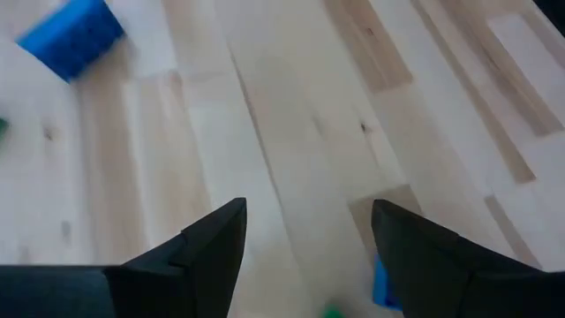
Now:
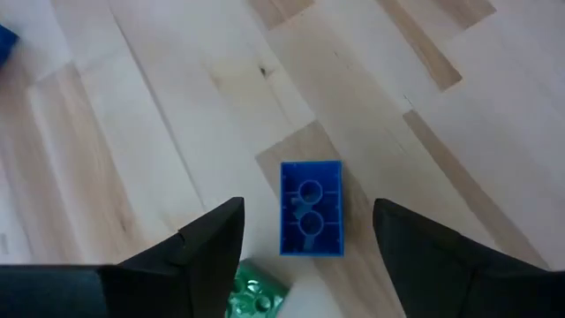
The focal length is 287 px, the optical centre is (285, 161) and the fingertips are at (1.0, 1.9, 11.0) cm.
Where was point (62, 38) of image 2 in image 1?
[169, 44]
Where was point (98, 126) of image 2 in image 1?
[193, 137]
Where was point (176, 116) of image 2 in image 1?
[274, 148]
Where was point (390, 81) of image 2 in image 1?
[474, 165]
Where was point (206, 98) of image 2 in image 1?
[306, 139]
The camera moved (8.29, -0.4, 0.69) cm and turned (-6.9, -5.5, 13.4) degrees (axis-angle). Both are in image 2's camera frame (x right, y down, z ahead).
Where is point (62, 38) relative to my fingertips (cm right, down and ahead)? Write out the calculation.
Match in image 1: (169, 44)
Lens distortion: small
Without the rotation = (169, 44) rotated by (6.9, 5.5, -13.4) degrees = (167, 35)
Shift in x = 167 − 62 = 105 px
Pixels from centre = 167 − 285 = -118 px
Depth = (focal length × move right − pixels from centre × move ahead) ÷ shift = (287 × 8.29 − (-118) × 0.69) ÷ 105 = (2379.23 − (-81.42)) ÷ 105 = 2460.65 ÷ 105 = 23.4 cm
Right of the camera ≈ -18.4 cm
Down from the camera ≈ -10.2 cm
Offset = (right, down, depth) − fingertips = (-18.4, -10.2, 23.4) − (1.0, 1.9, 11.0) = (-19.4, -12.1, 12.4) cm
Between the fingers? no
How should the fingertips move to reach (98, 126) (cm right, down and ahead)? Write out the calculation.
Match in image 1: (193, 137)
Lens distortion: small
Without the rotation = (193, 137) rotated by (6.9, 5.5, -13.4) degrees = (214, 122)
Shift in x = 214 − 98 = 116 px
Pixels from centre = 214 − 285 = -71 px
Depth = (focal length × move right − pixels from centre × move ahead) ÷ shift = (287 × 8.29 − (-71) × 0.69) ÷ 116 = (2379.23 − (-48.99)) ÷ 116 = 2428.22 ÷ 116 = 20.9 cm
Right of the camera ≈ -13.8 cm
Down from the camera ≈ -2.6 cm
Offset = (right, down, depth) − fingertips = (-13.8, -2.6, 20.9) − (1.0, 1.9, 11.0) = (-14.8, -4.5, 9.9) cm
Between the fingers? no
